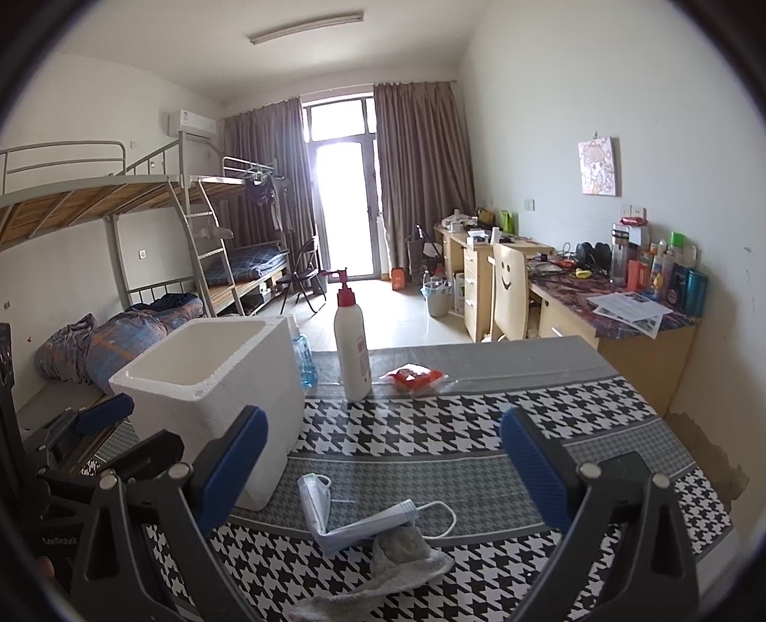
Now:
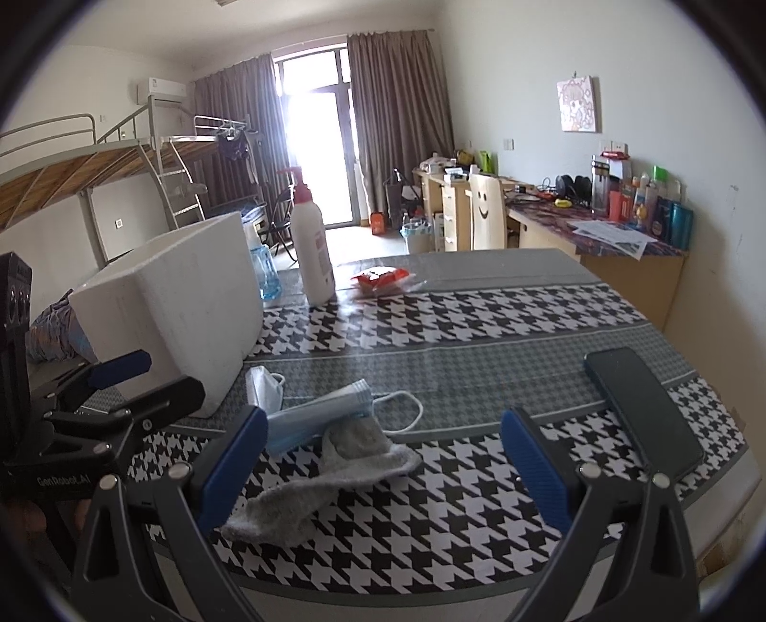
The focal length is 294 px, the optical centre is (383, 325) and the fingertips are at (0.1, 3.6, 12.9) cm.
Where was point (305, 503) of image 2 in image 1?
[371, 604]
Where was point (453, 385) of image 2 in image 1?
[481, 495]
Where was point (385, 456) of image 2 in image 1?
[427, 561]
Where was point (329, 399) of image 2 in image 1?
[381, 519]
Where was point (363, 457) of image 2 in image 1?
[408, 561]
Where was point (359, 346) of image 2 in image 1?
[398, 452]
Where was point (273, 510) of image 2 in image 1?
[345, 608]
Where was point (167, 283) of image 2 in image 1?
[227, 406]
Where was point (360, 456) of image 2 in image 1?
[405, 560]
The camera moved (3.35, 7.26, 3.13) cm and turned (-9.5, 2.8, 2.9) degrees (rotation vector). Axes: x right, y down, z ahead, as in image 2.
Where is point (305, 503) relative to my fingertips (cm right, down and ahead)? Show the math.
Match in image 1: (371, 604)
Lens distortion: too large to triangulate
Estimated depth ≈ 12.5 cm
Right of the camera ≈ -4.0 cm
Down from the camera ≈ 9.0 cm
Offset = (right, down, depth) - fingertips = (-4.0, 9.0, 12.5) - (0.1, 3.6, 12.9) = (-4.1, 5.4, -0.4) cm
Between the fingers? no
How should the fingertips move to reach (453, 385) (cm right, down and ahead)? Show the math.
Match in image 1: (481, 495)
Lens distortion: too large to triangulate
Estimated depth ≈ 25.2 cm
Right of the camera ≈ 6.1 cm
Down from the camera ≈ 5.3 cm
Offset = (right, down, depth) - fingertips = (6.1, 5.3, 25.2) - (0.1, 3.6, 12.9) = (6.0, 1.7, 12.3) cm
Between the fingers? no
